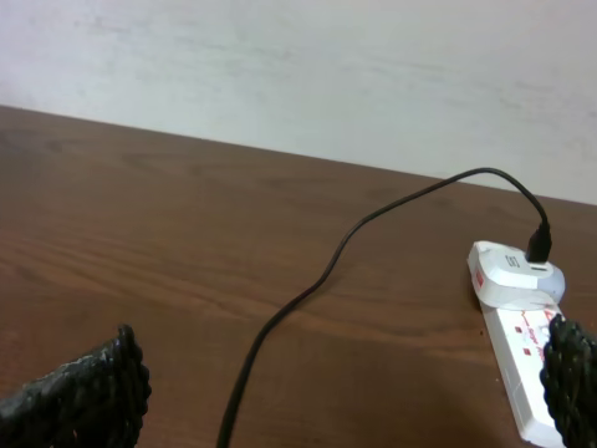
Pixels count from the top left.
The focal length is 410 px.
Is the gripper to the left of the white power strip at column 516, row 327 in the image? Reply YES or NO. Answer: YES
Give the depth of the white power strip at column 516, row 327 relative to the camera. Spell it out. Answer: thirty-two centimetres
